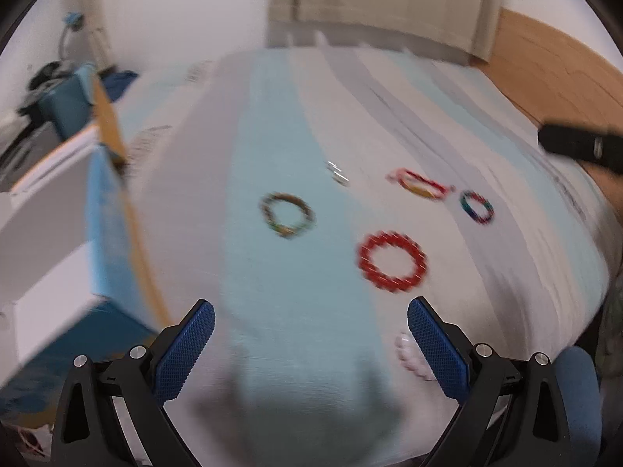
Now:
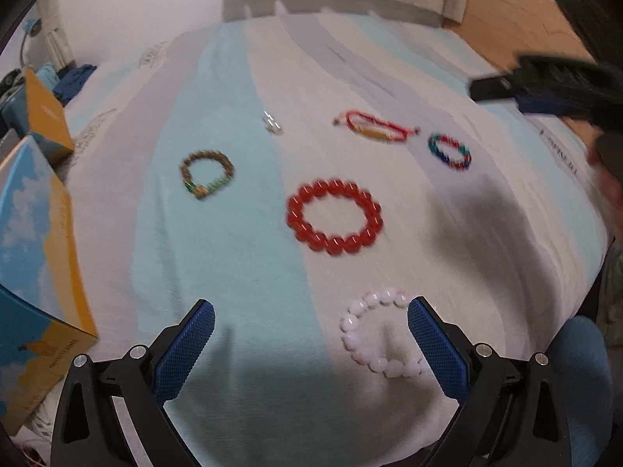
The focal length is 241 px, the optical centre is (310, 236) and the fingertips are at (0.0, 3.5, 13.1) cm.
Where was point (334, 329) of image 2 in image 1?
[391, 345]
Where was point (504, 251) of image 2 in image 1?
[513, 292]
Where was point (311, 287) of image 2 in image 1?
[376, 315]
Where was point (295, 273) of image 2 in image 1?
[365, 304]
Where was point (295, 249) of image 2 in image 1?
[364, 285]
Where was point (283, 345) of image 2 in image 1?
[356, 356]
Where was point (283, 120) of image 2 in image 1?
[345, 171]
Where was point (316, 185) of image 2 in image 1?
[378, 236]
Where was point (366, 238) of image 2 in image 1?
[415, 280]
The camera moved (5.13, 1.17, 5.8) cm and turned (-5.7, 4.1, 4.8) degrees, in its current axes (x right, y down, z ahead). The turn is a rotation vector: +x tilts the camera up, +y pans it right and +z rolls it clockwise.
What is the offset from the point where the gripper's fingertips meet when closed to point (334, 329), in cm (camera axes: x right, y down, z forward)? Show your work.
Same point in image 1: (391, 345)
Lens distortion: too large to triangulate
Depth by eye ≈ 14.9 cm
Right of the camera ≈ 1.6 cm
Down from the camera ≈ 6.0 cm
From the fingertips = (right, down, depth) - fingertips = (1.6, 6.0, 14.9) - (0.0, 3.5, 13.1) = (1.6, 2.5, 1.8) cm
Is that point where the fingertips would close? no
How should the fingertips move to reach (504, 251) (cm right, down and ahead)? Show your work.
Same point in image 1: (513, 292)
Lens distortion: too large to triangulate
Depth by eye ≈ 18.4 cm
Right of the camera ≈ 19.5 cm
Down from the camera ≈ 1.5 cm
From the fingertips = (right, down, depth) - fingertips = (19.5, 1.5, 18.4) - (0.0, 3.5, 13.1) = (19.5, -2.0, 5.3) cm
Is that point where the fingertips would close? no
